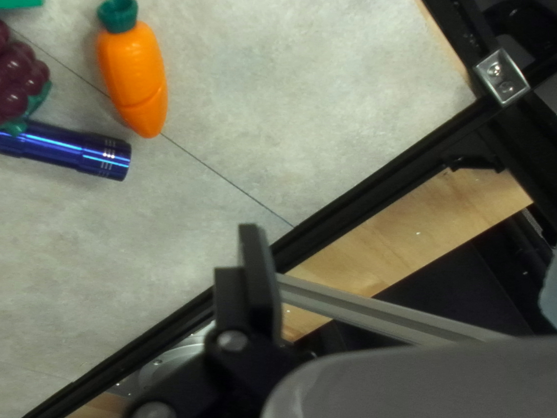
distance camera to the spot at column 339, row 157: 38.5 centimeters
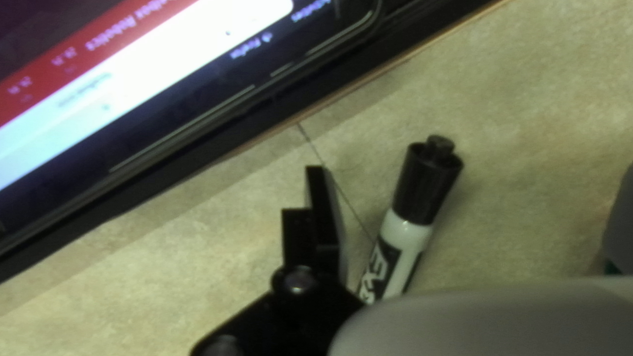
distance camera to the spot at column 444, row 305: 8.1 centimeters
